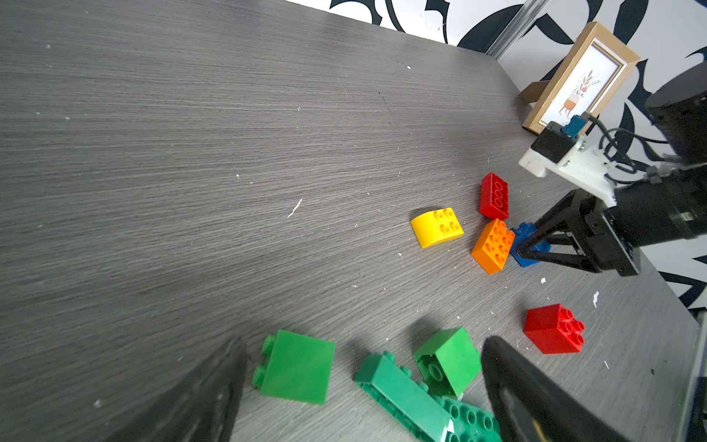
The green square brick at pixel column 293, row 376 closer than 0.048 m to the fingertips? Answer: No.
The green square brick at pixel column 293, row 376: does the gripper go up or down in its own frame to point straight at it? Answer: Down.
